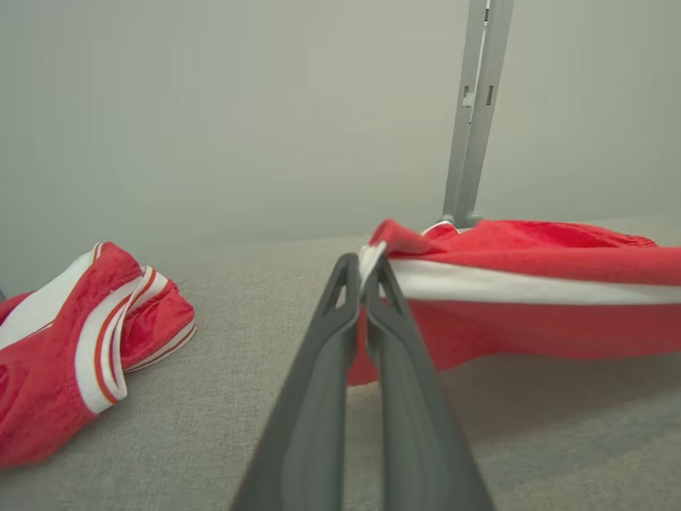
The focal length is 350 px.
- Which of the jersey located at (4, 368) and the spot at (187, 35) is the camera farther from?
- the spot at (187, 35)
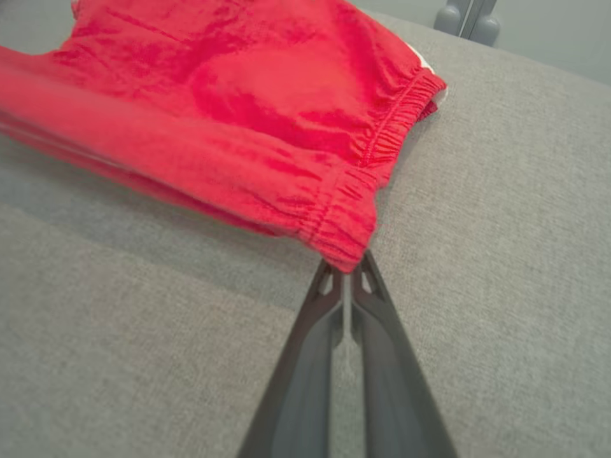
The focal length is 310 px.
- Which of the garment located at (234, 70) and the spot at (578, 381) is the camera farther from?
- the garment located at (234, 70)
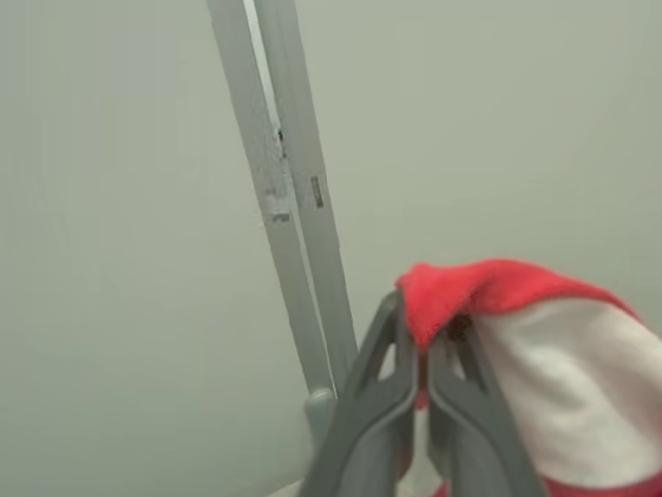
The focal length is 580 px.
- Which of the spot at (505, 227) and the spot at (162, 328) is the camera farther from?
- the spot at (505, 227)
